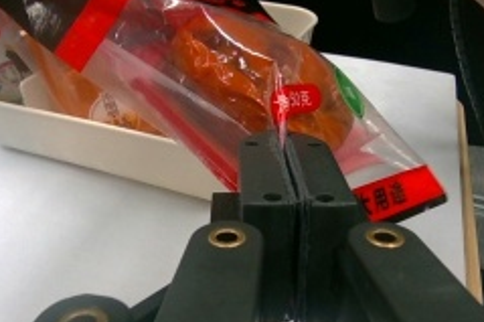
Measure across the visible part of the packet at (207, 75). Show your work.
Physical span ~ 5.1 cm
Endpoints: (164, 131), (252, 17)
Apparent span = sqrt((252 - 164)**2 + (131 - 17)**2) = 144 px
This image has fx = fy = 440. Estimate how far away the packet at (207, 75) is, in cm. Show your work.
Distance = focal length * physical span / apparent span = 440 * 5.1 / 144 = 15.6 cm
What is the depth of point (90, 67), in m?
0.160
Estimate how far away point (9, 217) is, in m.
0.284
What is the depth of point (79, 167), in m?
0.324
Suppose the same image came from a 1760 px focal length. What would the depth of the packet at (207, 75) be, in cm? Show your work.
Distance = focal length * physical span / apparent span = 1760 * 5.1 / 144 = 62.3 cm
